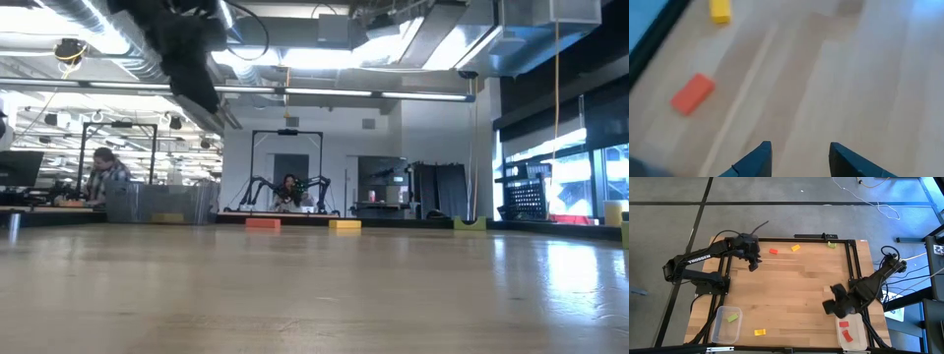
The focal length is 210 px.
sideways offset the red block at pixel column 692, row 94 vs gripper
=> Left 0.139m.
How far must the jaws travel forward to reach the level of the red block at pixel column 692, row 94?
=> ~0.192m.
